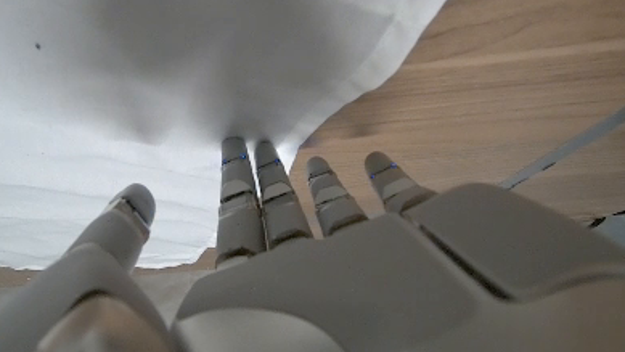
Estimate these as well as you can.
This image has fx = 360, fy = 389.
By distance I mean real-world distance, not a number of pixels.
straight-line distance the spot at pixel <548, 126> to the spot at pixel <577, 163>: 3.5 in.
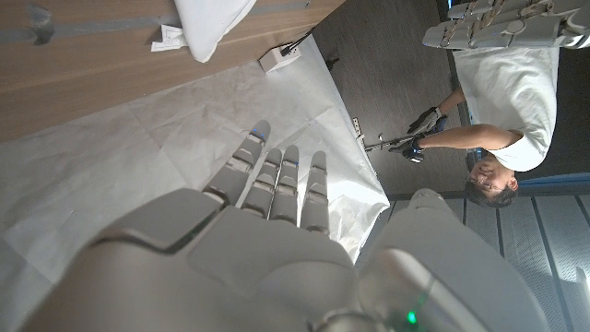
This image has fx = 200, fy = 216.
straight-line distance the spot at pixel <444, 80> to the spot at pixel <447, 65>: 3.9 in.
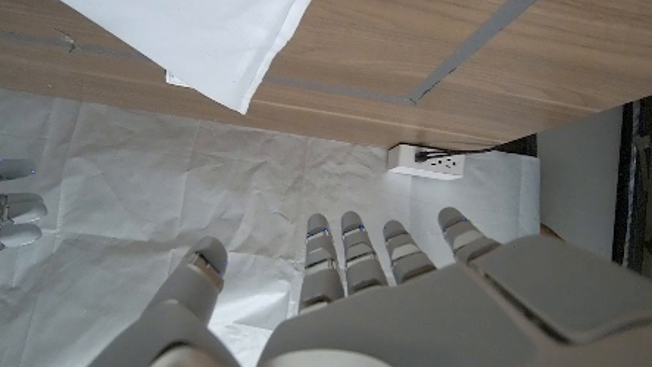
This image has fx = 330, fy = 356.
straight-line distance the spot at pixel <398, 89> to the spot at pixel <470, 56>: 4.1 in.
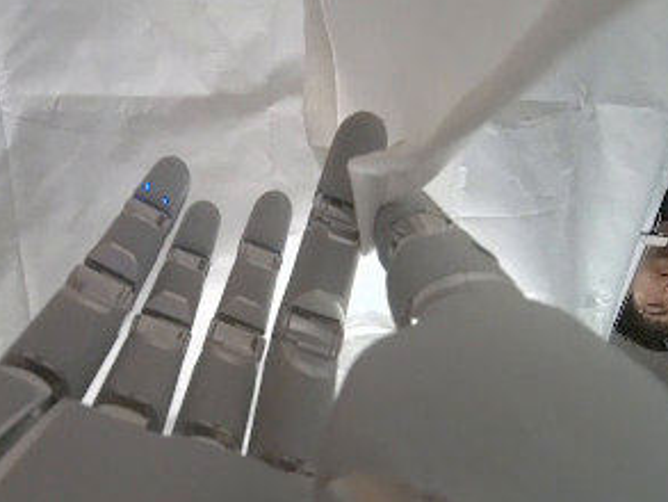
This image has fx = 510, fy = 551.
straight-line distance the spot at pixel <229, 108> to the spot at pixel <67, 144>: 5.9 in.
